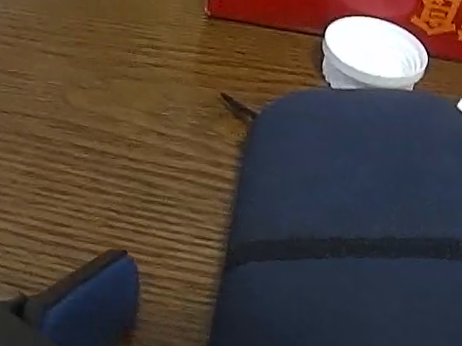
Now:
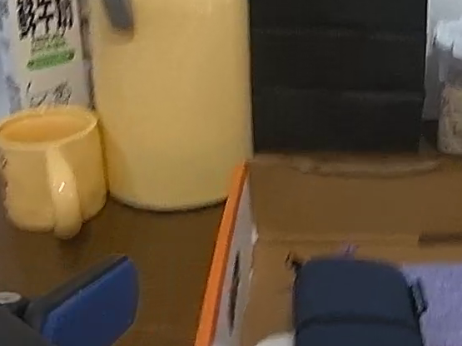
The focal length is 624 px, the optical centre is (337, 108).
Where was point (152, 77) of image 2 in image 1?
out of view
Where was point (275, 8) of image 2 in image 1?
out of view
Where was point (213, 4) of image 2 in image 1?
out of view
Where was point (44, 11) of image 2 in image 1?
out of view
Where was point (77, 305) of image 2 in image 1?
on the gripper
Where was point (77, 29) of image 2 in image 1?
out of view
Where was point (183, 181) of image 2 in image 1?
out of view
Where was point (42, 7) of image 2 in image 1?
out of view
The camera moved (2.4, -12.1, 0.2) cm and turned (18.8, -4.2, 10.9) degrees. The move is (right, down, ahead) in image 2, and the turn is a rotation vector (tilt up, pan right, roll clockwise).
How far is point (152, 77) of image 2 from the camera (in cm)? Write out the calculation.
Same point in image 1: out of view, so can't triangulate
Estimated depth: about 47.7 cm
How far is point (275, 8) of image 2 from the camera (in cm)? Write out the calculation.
Same point in image 1: out of view, so can't triangulate
Estimated depth: about 60.8 cm
